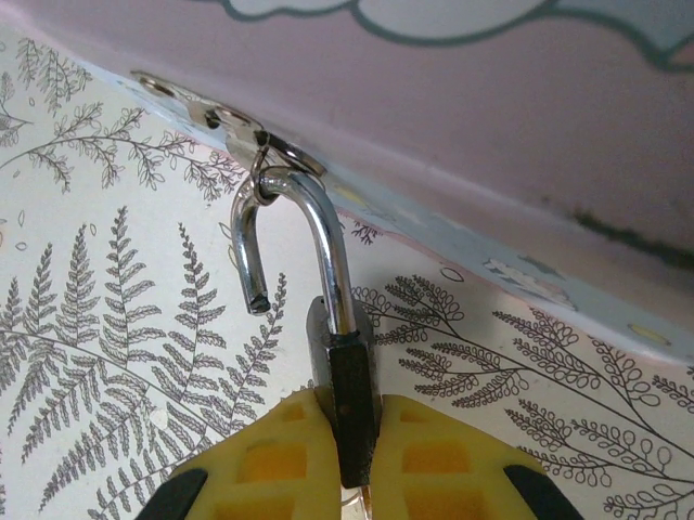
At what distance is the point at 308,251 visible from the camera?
12.1cm

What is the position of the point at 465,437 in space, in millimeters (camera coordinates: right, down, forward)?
(20, 30, 72)

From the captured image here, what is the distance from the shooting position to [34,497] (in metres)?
0.138

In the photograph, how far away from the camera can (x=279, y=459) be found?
72mm

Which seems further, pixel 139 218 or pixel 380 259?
pixel 139 218

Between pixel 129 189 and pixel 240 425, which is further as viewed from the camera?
pixel 129 189

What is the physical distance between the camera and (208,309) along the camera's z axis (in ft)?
0.422

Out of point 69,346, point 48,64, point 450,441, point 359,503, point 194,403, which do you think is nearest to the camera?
point 450,441

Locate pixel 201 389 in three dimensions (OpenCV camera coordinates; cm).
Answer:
(-4.4, 3.8, 12.4)

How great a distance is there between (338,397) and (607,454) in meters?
0.058

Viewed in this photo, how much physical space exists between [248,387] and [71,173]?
0.117 meters

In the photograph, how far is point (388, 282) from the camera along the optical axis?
0.363 feet

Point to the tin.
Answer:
[488, 130]

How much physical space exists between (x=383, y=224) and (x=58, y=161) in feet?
0.476

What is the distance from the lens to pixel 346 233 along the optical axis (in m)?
0.118

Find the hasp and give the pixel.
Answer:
(228,119)

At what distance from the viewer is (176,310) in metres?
0.133

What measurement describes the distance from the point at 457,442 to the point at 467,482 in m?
0.010

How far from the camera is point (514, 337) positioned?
3.83 inches
